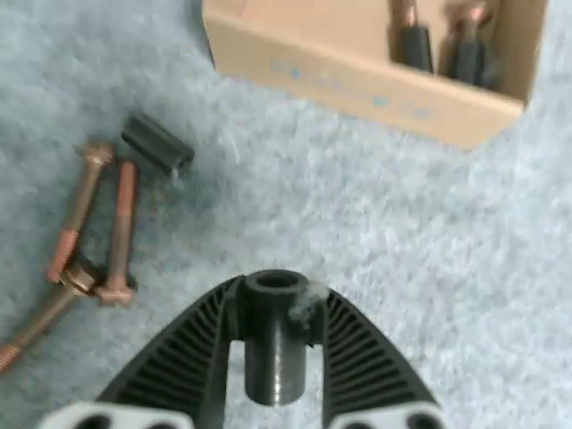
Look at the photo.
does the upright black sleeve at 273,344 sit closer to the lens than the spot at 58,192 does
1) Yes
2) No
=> 1) Yes
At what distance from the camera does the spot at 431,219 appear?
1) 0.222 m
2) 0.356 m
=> 1) 0.222 m
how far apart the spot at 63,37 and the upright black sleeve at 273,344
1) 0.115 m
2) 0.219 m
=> 2) 0.219 m
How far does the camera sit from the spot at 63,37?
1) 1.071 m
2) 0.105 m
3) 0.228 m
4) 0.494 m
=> 3) 0.228 m
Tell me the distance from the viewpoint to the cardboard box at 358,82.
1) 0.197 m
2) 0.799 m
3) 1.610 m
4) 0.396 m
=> 1) 0.197 m
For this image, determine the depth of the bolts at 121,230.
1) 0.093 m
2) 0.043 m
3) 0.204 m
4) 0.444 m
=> 3) 0.204 m
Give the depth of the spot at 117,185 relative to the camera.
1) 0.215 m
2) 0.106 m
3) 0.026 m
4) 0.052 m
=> 1) 0.215 m
